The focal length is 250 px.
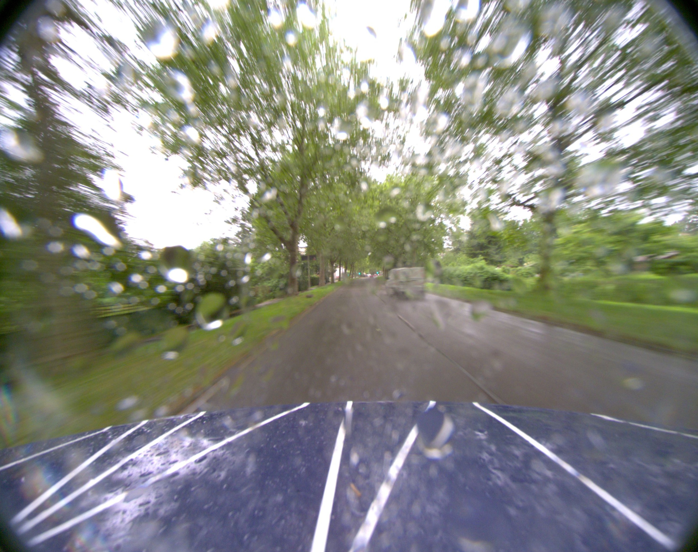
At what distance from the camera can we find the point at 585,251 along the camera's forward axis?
20326mm

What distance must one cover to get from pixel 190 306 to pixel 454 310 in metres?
15.8

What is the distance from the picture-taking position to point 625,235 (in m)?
19.2

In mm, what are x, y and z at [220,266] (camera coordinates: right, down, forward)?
(-8290, -744, 15707)

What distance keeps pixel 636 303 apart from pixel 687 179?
8.47 metres

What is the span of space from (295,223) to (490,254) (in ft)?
182

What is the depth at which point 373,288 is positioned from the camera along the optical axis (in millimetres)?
24005

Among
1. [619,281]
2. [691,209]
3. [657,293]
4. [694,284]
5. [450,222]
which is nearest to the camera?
[691,209]

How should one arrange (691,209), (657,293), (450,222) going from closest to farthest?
1. (691,209)
2. (657,293)
3. (450,222)

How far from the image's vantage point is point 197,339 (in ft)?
20.4

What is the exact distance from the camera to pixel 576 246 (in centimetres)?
1987

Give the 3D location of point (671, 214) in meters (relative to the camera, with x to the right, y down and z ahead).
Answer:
(15.34, -3.05, 11.72)

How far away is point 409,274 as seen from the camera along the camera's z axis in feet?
41.7

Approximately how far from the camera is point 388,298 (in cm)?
1524

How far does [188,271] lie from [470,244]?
59.8 metres

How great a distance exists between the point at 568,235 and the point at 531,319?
19965 mm

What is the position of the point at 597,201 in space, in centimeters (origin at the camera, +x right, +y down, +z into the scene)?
(1569, -492, 1555)

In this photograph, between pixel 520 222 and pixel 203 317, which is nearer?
pixel 203 317

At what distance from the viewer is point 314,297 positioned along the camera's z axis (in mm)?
16999

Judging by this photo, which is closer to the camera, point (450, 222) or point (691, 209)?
point (691, 209)

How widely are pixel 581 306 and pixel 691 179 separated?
8.24 metres

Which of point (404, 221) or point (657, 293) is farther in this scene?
point (404, 221)

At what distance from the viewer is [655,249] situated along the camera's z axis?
57.0 feet
